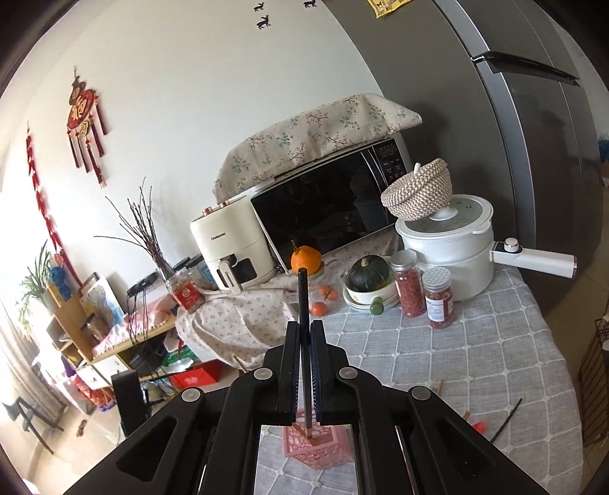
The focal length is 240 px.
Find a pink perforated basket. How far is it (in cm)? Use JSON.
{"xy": [328, 447], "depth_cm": 23.5}
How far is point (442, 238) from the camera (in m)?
0.377
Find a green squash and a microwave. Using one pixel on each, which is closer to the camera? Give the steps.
Green squash: pixel (369, 273), depth ≈ 54.5 cm
Microwave: pixel (324, 205), depth ≈ 63.0 cm
Depths: 54.5 < 63.0
Answer: green squash
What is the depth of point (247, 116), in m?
0.786
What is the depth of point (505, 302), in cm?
36.4
